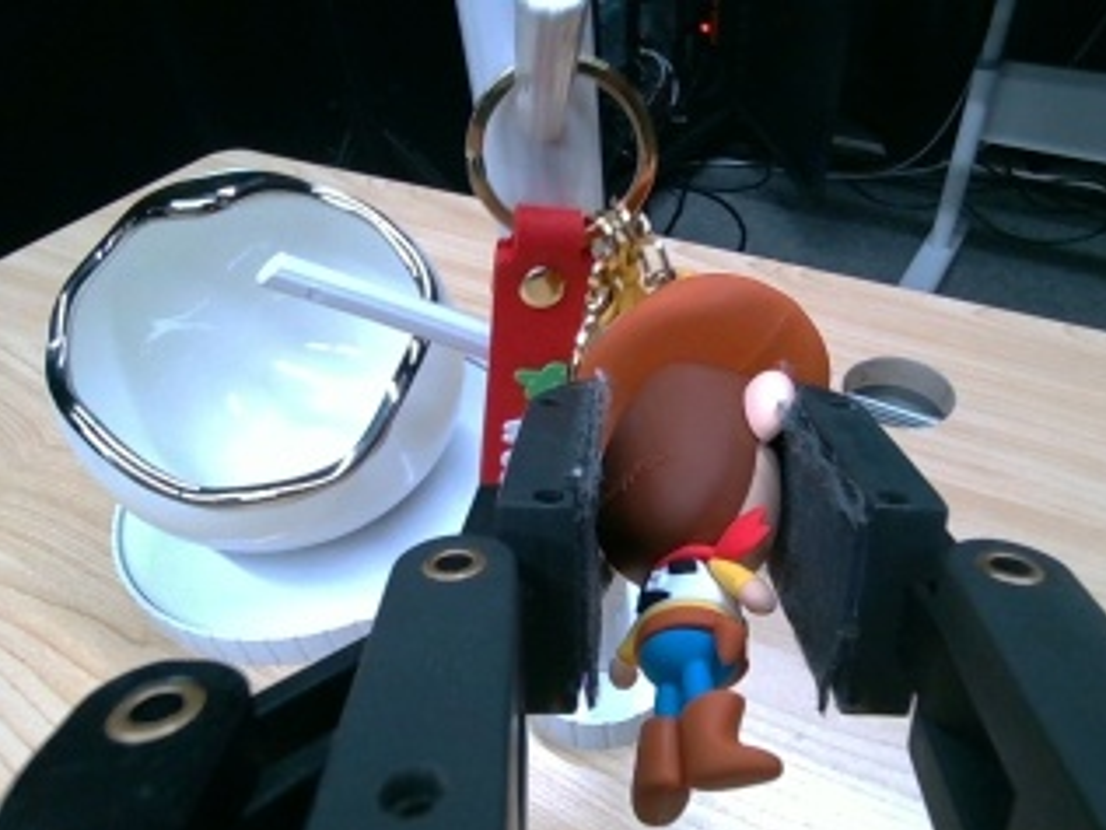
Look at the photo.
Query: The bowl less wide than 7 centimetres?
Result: nope
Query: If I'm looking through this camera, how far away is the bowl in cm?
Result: 30 centimetres
